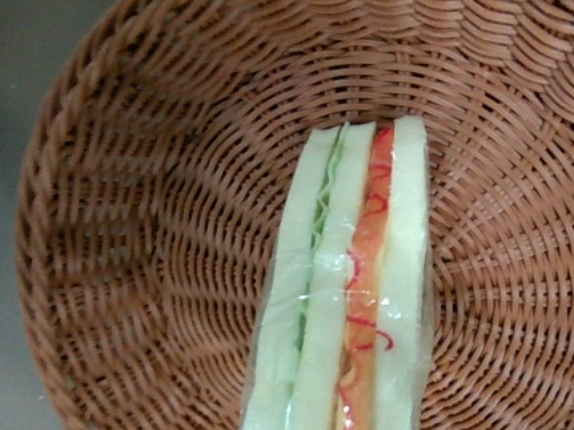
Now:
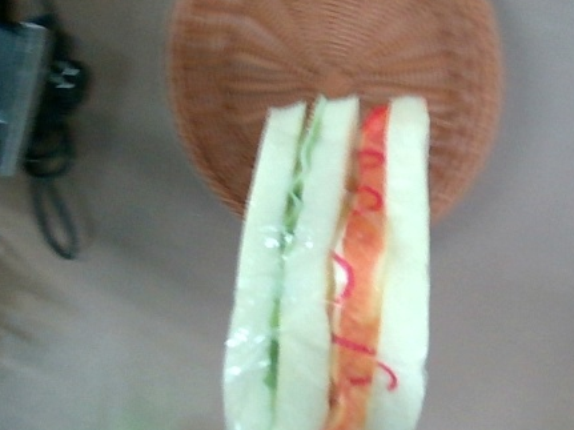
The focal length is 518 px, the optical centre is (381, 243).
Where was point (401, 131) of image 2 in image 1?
moved
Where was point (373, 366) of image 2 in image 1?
moved
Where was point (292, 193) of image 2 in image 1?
moved
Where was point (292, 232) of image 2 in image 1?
moved
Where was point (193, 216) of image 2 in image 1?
[37, 399]
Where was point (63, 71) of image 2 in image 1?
out of view
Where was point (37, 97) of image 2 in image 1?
out of view
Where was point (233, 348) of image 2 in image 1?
moved
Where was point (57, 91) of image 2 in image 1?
out of view
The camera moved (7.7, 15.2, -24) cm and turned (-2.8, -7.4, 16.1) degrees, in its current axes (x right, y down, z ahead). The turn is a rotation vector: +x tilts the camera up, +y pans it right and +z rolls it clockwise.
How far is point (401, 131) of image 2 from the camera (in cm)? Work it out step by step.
Match in image 1: it moved, so can't triangulate
Depth by eye ≈ 13.1 cm
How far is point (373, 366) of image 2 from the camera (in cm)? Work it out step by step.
Match in image 1: it moved, so can't triangulate
Depth by eye ≈ 10.9 cm
